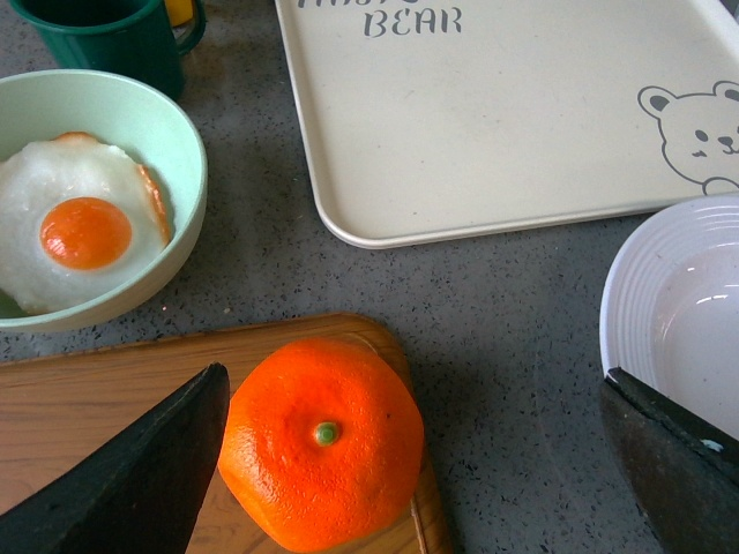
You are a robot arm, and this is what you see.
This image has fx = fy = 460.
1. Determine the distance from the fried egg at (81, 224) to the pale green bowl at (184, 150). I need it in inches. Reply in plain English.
Somewhere around 2.3in.
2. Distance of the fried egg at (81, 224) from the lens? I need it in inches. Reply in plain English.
Maybe 8.4in.
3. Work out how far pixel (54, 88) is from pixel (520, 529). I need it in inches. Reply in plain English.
About 12.1in, straight-line.
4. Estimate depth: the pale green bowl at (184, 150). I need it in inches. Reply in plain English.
8.8in.
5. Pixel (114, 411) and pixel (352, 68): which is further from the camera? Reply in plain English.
That's pixel (352, 68).
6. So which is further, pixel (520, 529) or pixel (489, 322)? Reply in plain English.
Pixel (489, 322) is the more distant one.
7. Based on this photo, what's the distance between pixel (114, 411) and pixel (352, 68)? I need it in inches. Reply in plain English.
Roughly 10.3in in a straight line.
